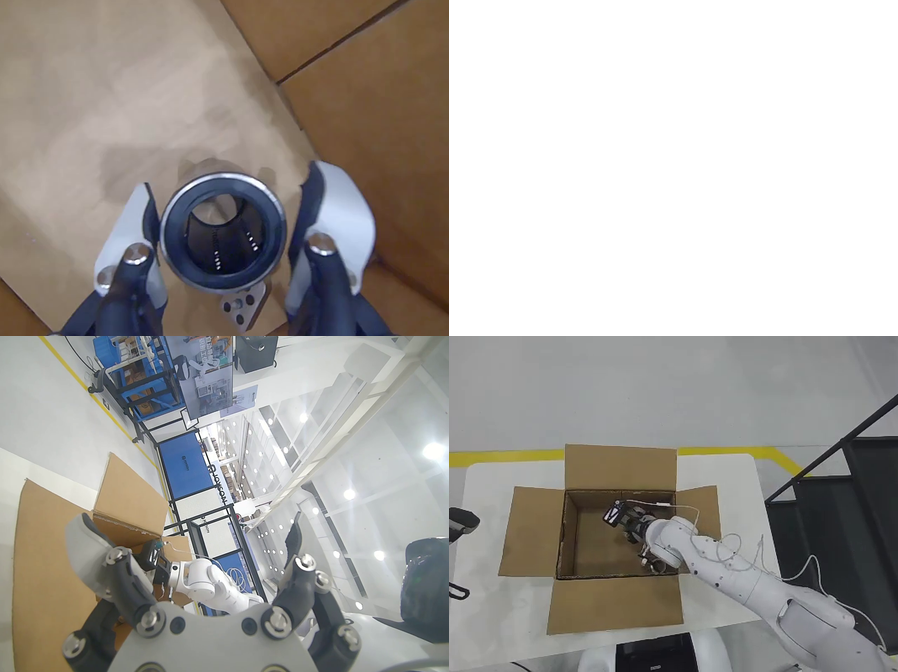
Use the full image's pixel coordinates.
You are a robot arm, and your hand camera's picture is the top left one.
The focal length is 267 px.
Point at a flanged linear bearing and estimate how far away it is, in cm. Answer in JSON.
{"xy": [188, 269], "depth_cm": 10.5}
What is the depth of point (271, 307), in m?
0.190
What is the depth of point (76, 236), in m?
0.166
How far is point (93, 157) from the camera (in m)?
0.158
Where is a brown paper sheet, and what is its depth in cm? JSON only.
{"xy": [55, 68], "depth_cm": 14.6}
